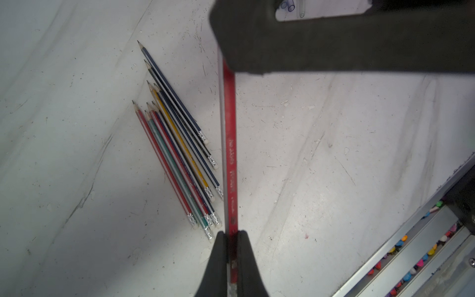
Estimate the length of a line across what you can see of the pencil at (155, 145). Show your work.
True size ≈ 18.2 cm
Endpoints: (133, 101), (195, 225)
Size in pixels = √((195 - 133)² + (225 - 101)²) = 139 px
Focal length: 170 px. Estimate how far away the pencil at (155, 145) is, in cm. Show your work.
Depth = focal length × true size / size in pixels = 170 × 18.2 / 139 = 22.3 cm
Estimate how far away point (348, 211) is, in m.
0.217
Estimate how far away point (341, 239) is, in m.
0.211
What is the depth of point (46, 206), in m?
0.217
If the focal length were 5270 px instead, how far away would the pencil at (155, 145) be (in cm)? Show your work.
Depth = focal length × true size / size in pixels = 5270 × 18.2 / 139 = 690.0 cm
